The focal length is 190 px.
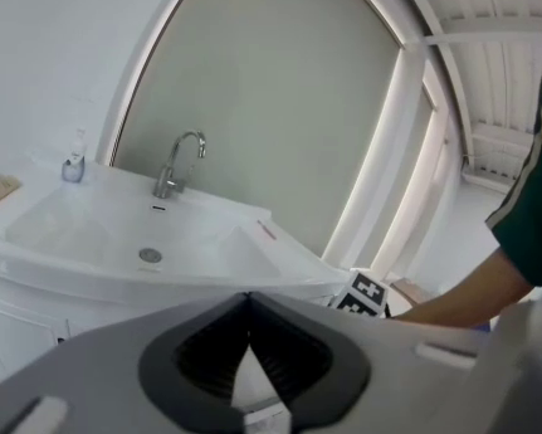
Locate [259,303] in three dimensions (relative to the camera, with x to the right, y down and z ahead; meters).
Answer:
(-0.005, 0.043, 0.090)

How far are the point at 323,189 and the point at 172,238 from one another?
100.4 cm

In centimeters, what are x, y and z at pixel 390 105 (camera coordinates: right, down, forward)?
(99.4, -87.5, 129.3)

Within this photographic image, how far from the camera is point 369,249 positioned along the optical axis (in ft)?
6.623

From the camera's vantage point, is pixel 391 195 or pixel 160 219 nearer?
pixel 160 219

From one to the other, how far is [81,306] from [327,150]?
1.292 meters

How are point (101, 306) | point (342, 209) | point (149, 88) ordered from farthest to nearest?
point (342, 209) > point (149, 88) > point (101, 306)

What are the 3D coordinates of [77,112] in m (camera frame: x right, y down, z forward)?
(-0.600, -0.328, 0.359)

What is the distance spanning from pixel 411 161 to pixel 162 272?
2.474m

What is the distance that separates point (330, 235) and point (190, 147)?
121.2 centimetres

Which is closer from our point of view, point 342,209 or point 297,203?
point 297,203

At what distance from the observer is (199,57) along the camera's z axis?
60.4 centimetres

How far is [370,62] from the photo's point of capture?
1.076 m

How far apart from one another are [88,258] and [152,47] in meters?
0.809

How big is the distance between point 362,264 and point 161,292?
2.250 metres

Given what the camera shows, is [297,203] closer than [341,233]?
Yes

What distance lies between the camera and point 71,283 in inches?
6.28

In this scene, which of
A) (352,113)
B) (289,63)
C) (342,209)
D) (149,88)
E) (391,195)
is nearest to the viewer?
(149,88)

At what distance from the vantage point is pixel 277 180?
1043mm

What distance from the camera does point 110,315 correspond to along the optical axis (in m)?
0.229

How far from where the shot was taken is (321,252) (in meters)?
1.533

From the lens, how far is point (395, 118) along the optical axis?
127.5 cm

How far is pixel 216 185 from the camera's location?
86.8 cm
